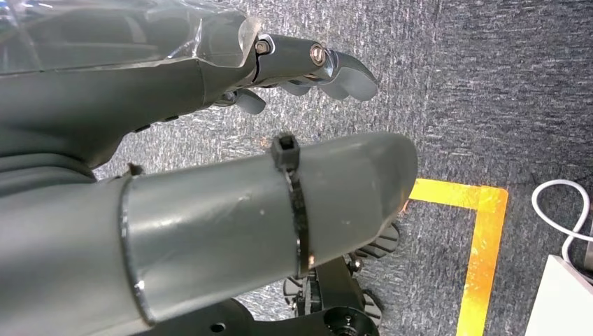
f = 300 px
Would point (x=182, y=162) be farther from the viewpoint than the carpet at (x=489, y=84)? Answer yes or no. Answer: yes
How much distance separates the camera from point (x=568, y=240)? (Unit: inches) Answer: 20.3 in
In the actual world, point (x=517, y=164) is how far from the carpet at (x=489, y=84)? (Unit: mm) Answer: 153 mm
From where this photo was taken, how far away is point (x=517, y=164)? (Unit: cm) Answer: 53.8 cm
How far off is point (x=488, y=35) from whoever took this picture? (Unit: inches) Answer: 21.2 in
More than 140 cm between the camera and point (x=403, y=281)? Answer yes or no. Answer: no
